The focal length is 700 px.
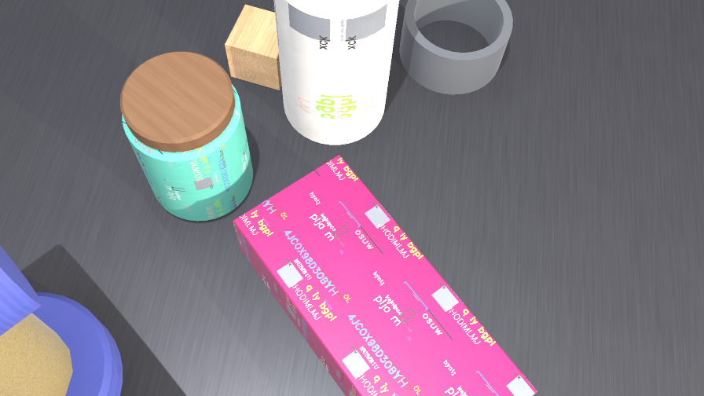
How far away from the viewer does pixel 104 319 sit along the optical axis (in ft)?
1.68

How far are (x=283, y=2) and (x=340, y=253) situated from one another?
0.17m

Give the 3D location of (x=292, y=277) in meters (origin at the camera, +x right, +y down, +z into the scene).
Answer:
(-0.040, 0.054, 0.473)

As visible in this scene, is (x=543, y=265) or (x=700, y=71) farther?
(x=700, y=71)

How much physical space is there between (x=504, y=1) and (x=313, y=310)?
0.32m

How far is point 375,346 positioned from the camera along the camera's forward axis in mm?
454

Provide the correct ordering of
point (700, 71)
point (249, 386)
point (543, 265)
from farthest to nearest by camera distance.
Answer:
point (700, 71), point (543, 265), point (249, 386)

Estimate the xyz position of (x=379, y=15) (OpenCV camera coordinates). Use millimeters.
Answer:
(18, -120, 460)

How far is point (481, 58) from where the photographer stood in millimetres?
574

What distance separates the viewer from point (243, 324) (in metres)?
0.52

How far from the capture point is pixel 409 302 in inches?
18.43

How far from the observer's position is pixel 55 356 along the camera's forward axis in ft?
1.42

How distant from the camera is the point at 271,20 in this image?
58.7cm

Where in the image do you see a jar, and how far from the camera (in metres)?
(188, 134), 0.449 metres

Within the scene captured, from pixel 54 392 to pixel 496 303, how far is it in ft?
1.02

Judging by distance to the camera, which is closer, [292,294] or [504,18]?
[292,294]

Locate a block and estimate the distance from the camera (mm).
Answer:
(254,48), 573 mm

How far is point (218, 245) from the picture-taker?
542 millimetres

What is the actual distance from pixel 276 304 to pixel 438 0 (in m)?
0.31
